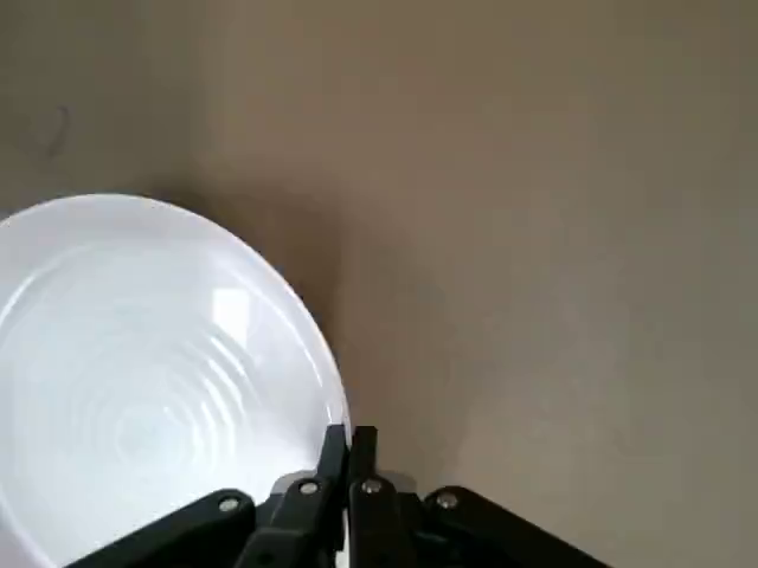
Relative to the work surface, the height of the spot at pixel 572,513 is 0 mm.
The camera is 192 mm above the work surface.
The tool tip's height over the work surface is 45 mm.
